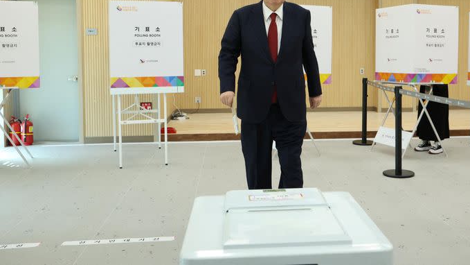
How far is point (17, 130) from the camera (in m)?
5.688
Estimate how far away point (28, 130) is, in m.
5.719
